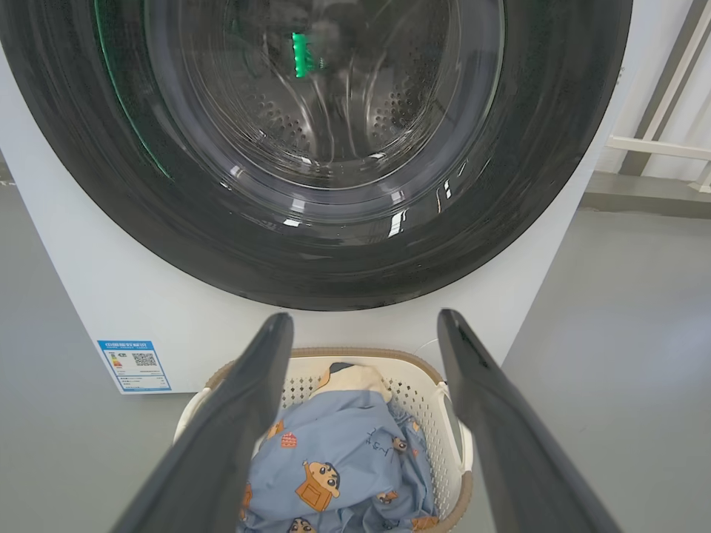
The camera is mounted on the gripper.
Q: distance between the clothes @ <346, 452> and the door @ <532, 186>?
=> 33.1 centimetres
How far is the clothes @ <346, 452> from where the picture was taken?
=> 39.2 centimetres
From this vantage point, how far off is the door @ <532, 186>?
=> 33.3 centimetres
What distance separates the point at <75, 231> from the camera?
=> 37.0 centimetres
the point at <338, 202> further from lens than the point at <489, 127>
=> yes
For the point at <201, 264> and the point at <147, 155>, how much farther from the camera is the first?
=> 5.0 centimetres
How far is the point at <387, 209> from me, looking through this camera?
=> 38.6 centimetres
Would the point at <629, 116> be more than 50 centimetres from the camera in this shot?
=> yes
